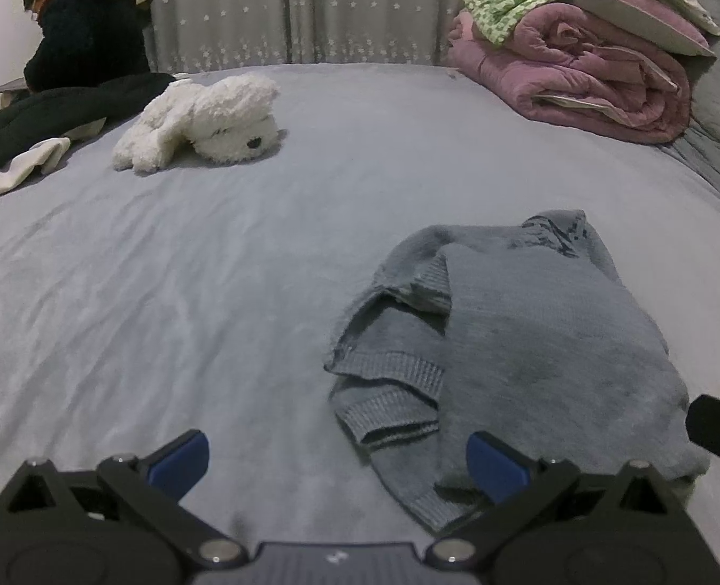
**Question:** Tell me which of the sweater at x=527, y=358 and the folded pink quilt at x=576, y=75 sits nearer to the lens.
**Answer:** The sweater

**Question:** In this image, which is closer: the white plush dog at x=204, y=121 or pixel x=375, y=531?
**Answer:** Pixel x=375, y=531

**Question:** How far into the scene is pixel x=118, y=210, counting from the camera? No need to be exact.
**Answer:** 40 centimeters

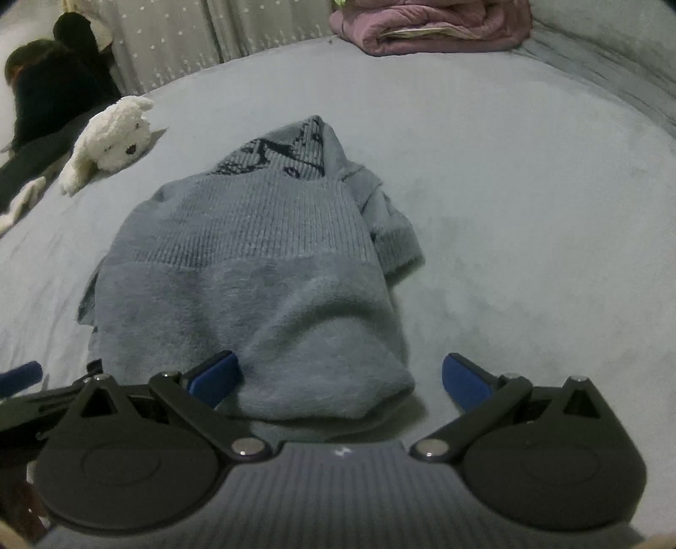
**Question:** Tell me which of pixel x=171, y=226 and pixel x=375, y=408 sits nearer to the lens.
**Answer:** Pixel x=375, y=408

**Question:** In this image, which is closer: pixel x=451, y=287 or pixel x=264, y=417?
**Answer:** Pixel x=264, y=417

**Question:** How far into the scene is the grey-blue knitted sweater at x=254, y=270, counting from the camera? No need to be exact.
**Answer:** 13 centimeters

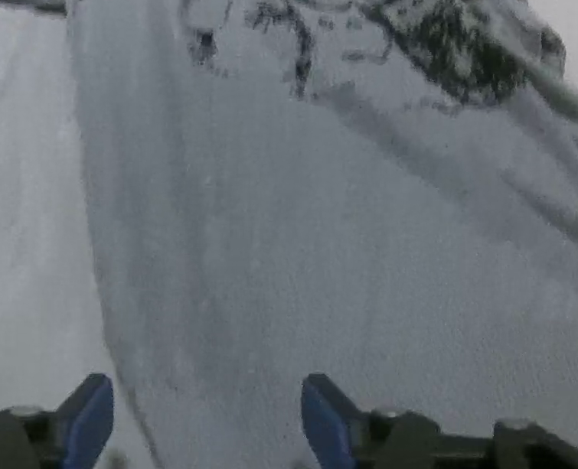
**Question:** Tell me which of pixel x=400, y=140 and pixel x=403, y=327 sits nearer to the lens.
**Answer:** Pixel x=403, y=327

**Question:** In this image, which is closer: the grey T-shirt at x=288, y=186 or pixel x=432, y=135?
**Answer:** The grey T-shirt at x=288, y=186

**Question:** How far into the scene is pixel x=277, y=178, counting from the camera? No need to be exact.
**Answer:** 27 centimeters

